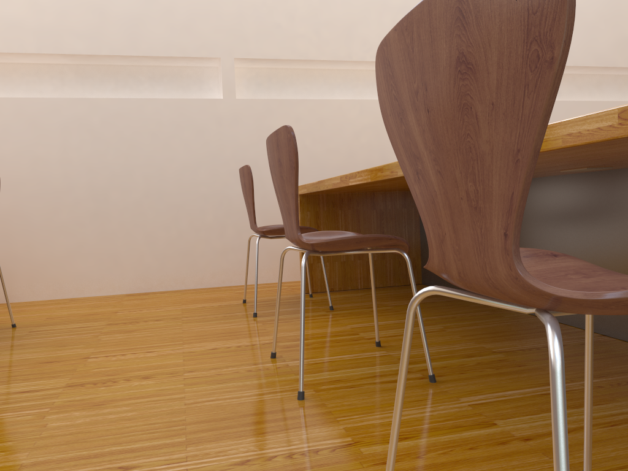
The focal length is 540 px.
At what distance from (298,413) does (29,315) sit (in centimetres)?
205

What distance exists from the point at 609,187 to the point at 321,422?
4.14ft

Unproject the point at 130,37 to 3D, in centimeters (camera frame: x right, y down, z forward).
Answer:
(-113, -121, 334)

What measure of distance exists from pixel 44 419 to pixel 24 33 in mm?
2716

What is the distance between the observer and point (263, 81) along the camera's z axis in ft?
12.3

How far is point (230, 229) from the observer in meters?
3.53

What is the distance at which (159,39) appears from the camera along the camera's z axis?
3.38m

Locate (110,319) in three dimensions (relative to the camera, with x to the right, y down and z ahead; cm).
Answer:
(-95, 39, 254)

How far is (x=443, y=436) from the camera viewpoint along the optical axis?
3.61 feet

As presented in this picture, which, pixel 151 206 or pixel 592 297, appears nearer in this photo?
pixel 592 297

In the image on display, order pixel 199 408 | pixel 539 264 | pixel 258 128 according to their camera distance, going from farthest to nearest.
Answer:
pixel 258 128, pixel 199 408, pixel 539 264

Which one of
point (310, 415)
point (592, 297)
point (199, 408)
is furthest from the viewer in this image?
point (199, 408)

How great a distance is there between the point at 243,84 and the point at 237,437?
2.99 meters

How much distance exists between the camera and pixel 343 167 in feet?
12.1

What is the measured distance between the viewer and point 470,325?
2.09 m

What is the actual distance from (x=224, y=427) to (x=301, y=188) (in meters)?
1.89

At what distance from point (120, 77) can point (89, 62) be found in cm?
20

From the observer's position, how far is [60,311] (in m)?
2.85

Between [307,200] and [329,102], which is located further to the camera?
[329,102]

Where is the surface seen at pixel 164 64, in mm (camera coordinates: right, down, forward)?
(-986, -1123, 3577)

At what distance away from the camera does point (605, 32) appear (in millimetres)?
4163

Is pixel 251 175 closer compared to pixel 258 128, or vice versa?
pixel 251 175

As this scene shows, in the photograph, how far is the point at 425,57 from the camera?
58 cm
